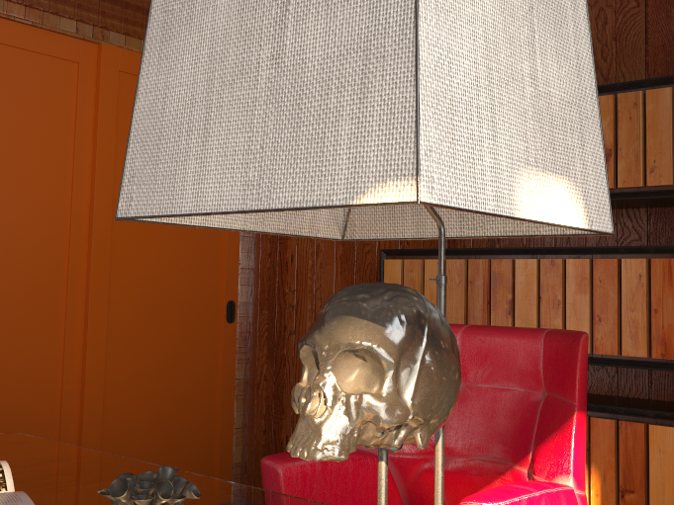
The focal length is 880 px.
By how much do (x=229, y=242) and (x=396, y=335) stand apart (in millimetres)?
3580

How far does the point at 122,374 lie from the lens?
379cm

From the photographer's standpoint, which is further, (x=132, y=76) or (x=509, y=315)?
(x=132, y=76)

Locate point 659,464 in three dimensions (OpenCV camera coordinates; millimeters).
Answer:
(987, 650, 2751)

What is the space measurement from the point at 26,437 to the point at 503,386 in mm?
1241

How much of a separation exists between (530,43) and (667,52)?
2651 millimetres

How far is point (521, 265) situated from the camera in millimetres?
3073

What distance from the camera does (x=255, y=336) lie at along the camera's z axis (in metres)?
4.31

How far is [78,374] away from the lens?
11.9 feet

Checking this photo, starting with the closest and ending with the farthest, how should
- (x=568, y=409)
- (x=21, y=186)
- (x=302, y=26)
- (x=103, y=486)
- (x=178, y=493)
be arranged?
(x=302, y=26) < (x=178, y=493) < (x=103, y=486) < (x=568, y=409) < (x=21, y=186)

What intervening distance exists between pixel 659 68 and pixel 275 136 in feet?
9.19

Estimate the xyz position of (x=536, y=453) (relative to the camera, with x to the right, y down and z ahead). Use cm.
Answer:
(46, 46, 207)

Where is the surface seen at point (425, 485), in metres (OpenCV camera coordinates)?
(0.22, 0.60, 2.28)

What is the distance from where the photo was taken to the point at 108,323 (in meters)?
3.73

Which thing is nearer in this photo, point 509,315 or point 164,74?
point 164,74

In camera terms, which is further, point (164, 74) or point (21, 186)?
point (21, 186)

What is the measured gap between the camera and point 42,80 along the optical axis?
3.52 meters

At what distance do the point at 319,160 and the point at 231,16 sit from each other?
17cm

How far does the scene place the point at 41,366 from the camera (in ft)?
11.5

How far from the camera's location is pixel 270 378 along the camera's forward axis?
423 cm

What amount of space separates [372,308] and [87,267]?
10.2 ft

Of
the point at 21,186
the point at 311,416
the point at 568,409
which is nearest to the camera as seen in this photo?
the point at 311,416

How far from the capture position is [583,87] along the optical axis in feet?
2.57
